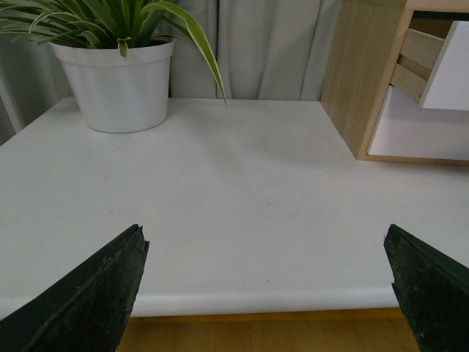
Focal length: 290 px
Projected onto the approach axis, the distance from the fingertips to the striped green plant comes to 15in.
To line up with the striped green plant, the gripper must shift left.
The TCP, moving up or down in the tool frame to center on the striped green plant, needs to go 2in up.
